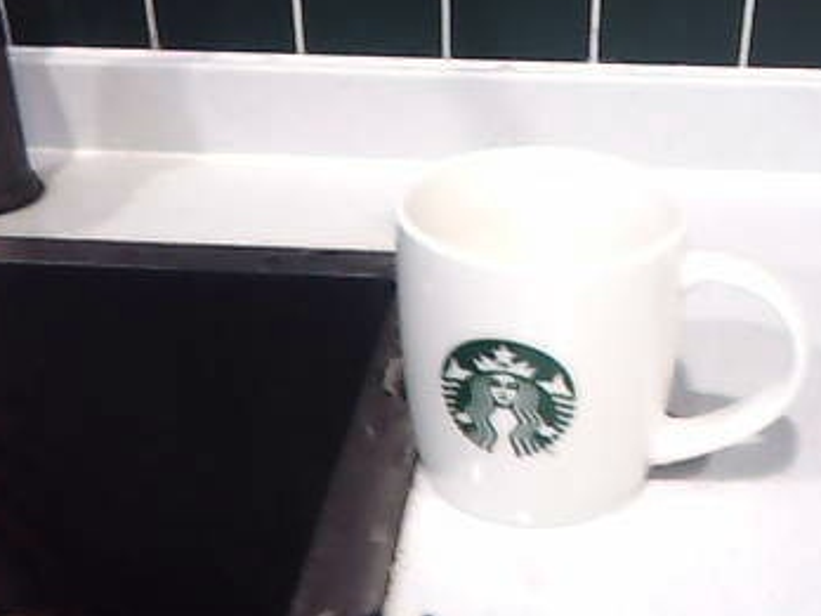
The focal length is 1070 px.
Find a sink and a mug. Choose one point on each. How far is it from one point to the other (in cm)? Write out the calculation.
Sink: pixel (100, 461), depth ≈ 49.5 cm
Mug: pixel (543, 343), depth ≈ 28.9 cm
Gap in the image plane ≈ 21.1 cm
Depth gap = 49.5 - 28.9 = 20.6 cm
Distance = √(gap in the image plane² + depth gap²) = √(21.1² + 20.6²) = 29.5 cm
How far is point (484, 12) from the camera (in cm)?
55.1
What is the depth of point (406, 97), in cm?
55.9
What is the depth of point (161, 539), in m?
0.512
